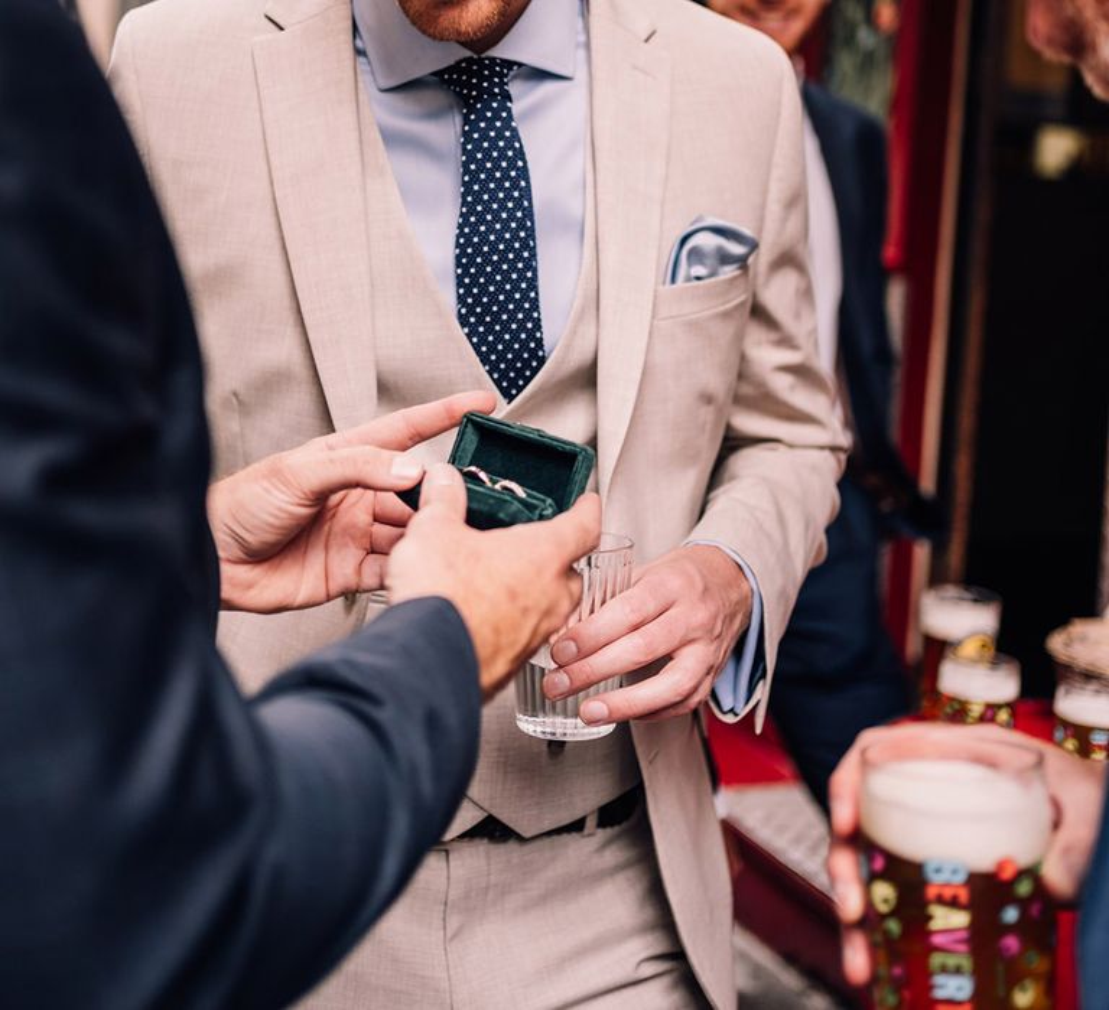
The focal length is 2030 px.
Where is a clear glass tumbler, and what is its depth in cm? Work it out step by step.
Location: (530, 675)
Opposite edges: (542, 739), (618, 536)
Apparent span = sqrt((618 - 542)^2 + (739 - 536)^2) = 217 px
Actual span: about 16.9 cm
Depth = focal length * actual span / apparent span = 2030 * 16.9 / 217 = 158.1 cm
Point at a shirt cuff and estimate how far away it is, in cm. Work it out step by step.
Location: (744, 654)
Opposite edges: (732, 550), (741, 717)
Apparent span = sqrt((741 - 732)^2 + (717 - 550)^2) = 167 px
Actual span: about 14.1 cm
Depth = focal length * actual span / apparent span = 2030 * 14.1 / 167 = 171.4 cm
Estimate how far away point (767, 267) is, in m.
1.828
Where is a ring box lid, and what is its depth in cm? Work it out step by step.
Location: (524, 458)
Opposite edges: (458, 435), (588, 479)
Apparent span = sqrt((588 - 458)^2 + (479 - 435)^2) = 137 px
Actual span: about 10.1 cm
Depth = focal length * actual span / apparent span = 2030 * 10.1 / 137 = 149.7 cm
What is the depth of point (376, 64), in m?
1.730
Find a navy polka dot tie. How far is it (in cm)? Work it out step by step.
Location: (494, 227)
Opposite edges: (480, 56), (511, 397)
Apparent span = sqrt((511 - 480)^2 + (397 - 56)^2) = 342 px
Actual span: about 28.9 cm
Depth = focal length * actual span / apparent span = 2030 * 28.9 / 342 = 171.5 cm
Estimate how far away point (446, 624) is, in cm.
121.6
